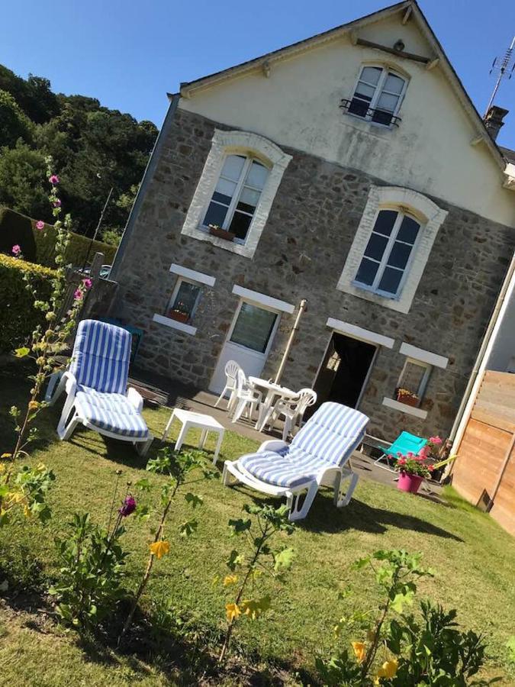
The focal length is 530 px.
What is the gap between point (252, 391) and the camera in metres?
10.1

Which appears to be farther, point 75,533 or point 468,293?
point 468,293

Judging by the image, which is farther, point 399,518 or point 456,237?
point 456,237

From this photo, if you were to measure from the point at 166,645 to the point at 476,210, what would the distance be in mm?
11688

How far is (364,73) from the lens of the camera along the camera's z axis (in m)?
12.2

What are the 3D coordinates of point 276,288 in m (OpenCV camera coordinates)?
(0.43, -1.22, 11.91)

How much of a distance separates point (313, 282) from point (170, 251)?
326cm

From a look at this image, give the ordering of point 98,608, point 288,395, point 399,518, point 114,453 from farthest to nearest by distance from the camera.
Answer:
1. point 288,395
2. point 399,518
3. point 114,453
4. point 98,608

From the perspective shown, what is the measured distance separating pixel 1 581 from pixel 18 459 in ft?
6.24

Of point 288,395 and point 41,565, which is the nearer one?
point 41,565

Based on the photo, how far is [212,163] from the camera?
1192 cm

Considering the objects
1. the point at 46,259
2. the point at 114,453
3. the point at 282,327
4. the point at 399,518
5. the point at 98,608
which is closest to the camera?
the point at 98,608

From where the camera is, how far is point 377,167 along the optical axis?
1206 cm

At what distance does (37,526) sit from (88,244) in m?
23.4

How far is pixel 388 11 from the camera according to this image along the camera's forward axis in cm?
1194

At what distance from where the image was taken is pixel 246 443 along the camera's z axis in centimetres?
831

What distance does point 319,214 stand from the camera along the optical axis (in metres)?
12.0

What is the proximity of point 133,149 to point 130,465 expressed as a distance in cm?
4753

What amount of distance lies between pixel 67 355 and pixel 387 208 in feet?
25.4

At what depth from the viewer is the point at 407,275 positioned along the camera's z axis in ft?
39.9

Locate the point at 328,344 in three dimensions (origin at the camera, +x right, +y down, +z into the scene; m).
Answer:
(1.60, 0.03, 12.05)

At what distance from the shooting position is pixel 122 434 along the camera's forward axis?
5.68 meters

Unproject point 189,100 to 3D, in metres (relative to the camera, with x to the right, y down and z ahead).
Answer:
(-1.50, -5.38, 11.80)
